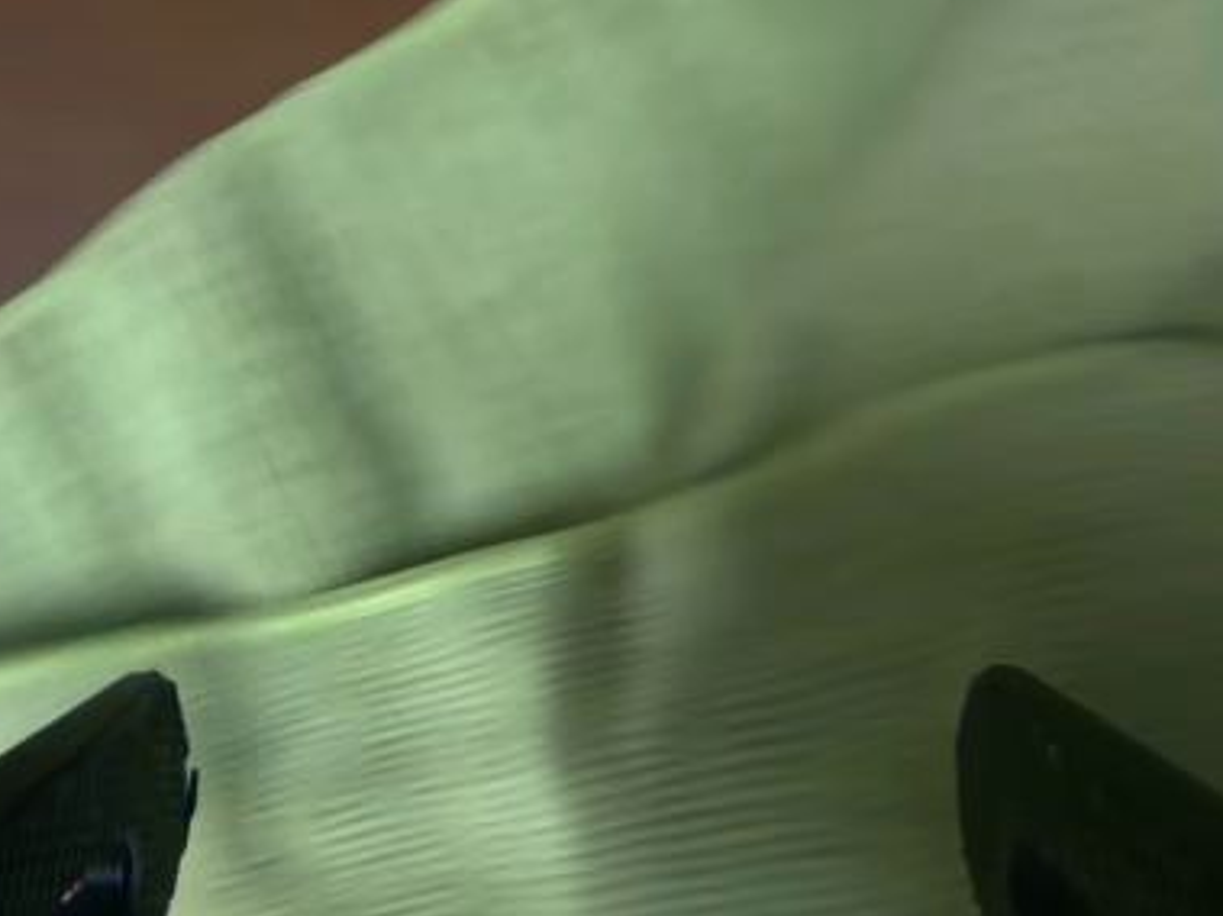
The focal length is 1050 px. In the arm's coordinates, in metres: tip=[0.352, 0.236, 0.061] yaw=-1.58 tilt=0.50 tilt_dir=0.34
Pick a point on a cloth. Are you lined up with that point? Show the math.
Cloth: pixel (808, 327)
Spot straight below the gripper: (644, 607)
Offset right in the image: about 0.025 m
Offset up in the image: about 0.043 m
Image right, in the arm's axes = (cos(yaw), sin(yaw)) = (cos(-1.58), sin(-1.58)) = (-0.009, -1.000)
Image up, in the arm's axes = (-sin(yaw), cos(yaw)) = (1.000, -0.009)
Move = offset right * image right + offset up * image up = 0.025 * (-0.009, -1.000) + 0.043 * (1.000, -0.009) = (0.043, -0.025) m
New position = tip + move = (0.352, 0.236) + (0.043, -0.025) = (0.395, 0.211) m
Distance to move = sqrt(0.043^2 + (-0.025)^2) = 0.050 m
Lined up (within 0.02 m)? 0.050 >= 0.02, so no
